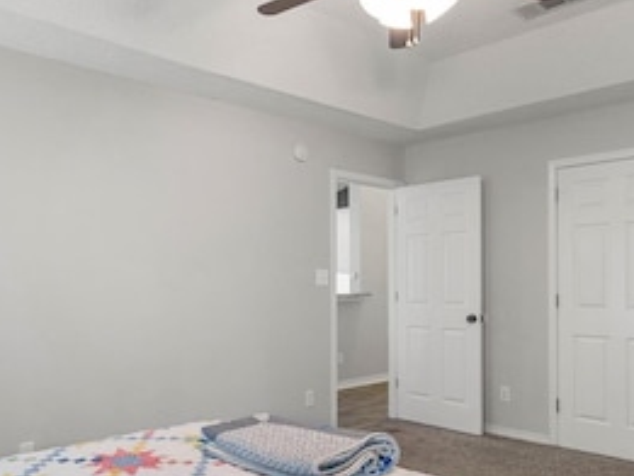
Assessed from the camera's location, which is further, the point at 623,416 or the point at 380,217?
the point at 380,217

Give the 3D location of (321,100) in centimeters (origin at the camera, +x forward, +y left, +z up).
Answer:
(417, -3, 87)

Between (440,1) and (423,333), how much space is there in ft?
10.8

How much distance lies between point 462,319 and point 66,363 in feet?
9.53

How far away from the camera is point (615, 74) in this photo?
3.85 m

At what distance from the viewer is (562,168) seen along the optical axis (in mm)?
4531

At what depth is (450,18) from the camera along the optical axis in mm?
3898

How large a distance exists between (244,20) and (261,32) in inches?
5.9

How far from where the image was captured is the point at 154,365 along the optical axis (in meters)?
3.76

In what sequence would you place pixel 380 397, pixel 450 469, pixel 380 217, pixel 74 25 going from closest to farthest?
pixel 74 25
pixel 450 469
pixel 380 397
pixel 380 217

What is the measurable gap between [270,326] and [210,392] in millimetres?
642

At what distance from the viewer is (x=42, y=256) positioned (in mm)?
3334

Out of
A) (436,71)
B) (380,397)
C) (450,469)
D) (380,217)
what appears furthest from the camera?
(380,217)

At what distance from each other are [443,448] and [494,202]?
1.85 metres

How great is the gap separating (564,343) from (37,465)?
3657mm

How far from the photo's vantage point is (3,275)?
3.18m

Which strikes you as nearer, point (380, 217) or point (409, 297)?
point (409, 297)

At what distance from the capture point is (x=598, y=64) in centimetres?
390

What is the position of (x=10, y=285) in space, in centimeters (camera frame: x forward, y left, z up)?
(320, 155, -25)

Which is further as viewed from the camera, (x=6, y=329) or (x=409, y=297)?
(x=409, y=297)

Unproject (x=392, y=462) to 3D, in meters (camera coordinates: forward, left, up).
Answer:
(1.80, -0.21, -0.64)

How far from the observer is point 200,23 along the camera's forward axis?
3.41 meters

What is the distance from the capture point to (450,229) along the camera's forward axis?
505cm
